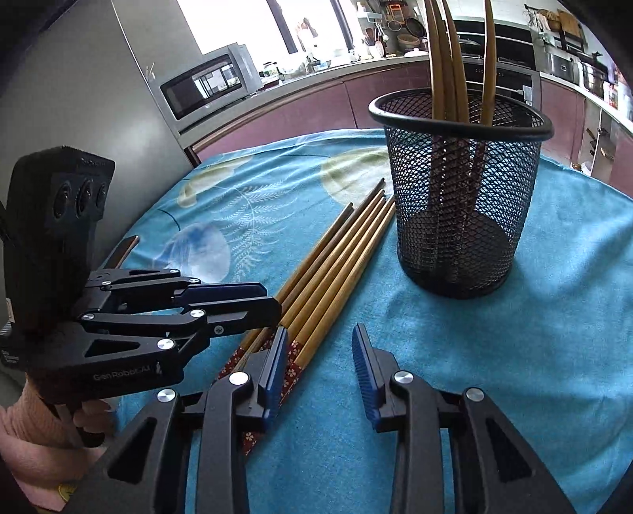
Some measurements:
(1) Judge whether the spot at pixel <277, 74> lies more than 200 cm away from the camera.
Solution: no
(2) The spot at pixel <235, 197> is how far from the camera?
Solution: 28.9 cm
(3) Of the spot at pixel <266, 237> and the spot at pixel <334, 238>, which sits deeper in the scene?
Solution: the spot at pixel <266, 237>
(4) Find how much deeper the spot at pixel <262, 193> is than the spot at pixel <358, 290> in this image.
Solution: 12.0 cm
(5) How far does the camera sit from the spot at pixel <312, 359>?
Solution: 12.9 cm
